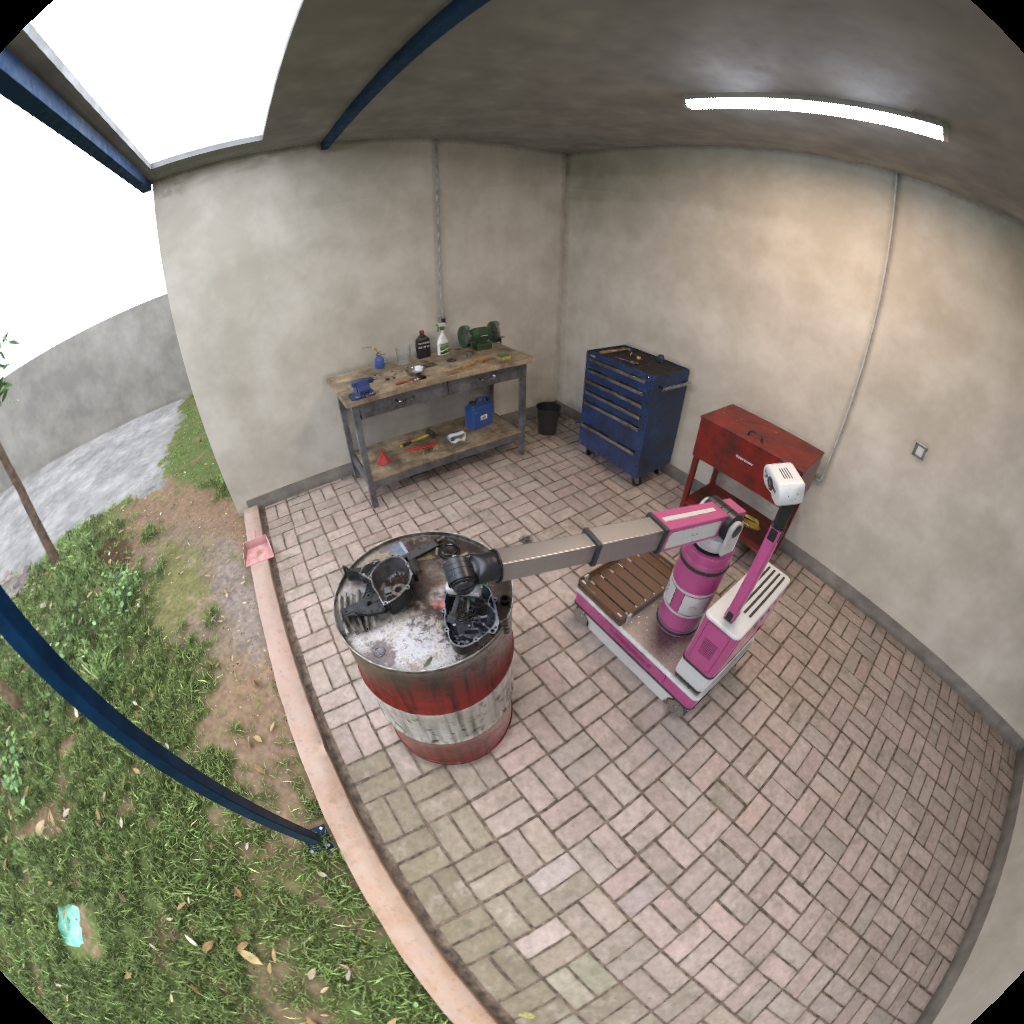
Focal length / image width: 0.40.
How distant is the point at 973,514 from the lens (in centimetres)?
129.4

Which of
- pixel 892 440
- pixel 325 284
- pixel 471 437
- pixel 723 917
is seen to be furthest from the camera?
pixel 471 437

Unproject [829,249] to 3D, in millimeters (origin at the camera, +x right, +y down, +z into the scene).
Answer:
(1841, -1522, 1555)

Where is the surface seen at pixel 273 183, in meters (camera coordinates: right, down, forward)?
(-1.568, -2.160, 1.794)

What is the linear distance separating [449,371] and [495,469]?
976 millimetres

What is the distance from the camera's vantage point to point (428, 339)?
119.19 inches

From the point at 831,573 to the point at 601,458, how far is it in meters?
2.164

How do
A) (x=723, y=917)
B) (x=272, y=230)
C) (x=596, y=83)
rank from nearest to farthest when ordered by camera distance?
(x=723, y=917) → (x=596, y=83) → (x=272, y=230)

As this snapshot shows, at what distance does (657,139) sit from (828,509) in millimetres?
2809

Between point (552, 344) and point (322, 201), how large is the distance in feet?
8.337

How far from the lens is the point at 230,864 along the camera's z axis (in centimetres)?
103.2

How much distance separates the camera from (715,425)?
7.582ft

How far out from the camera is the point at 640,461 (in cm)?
304.5

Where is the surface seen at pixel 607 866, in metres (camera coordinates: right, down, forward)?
(0.384, 1.426, 1.207)

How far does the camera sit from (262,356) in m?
2.445

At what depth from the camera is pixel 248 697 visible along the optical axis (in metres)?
1.747

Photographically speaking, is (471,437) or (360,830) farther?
(471,437)

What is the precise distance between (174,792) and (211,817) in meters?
0.281

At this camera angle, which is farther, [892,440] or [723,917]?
[892,440]

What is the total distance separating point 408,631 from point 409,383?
195.5 cm

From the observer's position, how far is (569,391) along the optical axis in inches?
161.74

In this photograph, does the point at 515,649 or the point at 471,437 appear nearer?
the point at 515,649

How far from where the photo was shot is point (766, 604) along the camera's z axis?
1417 mm
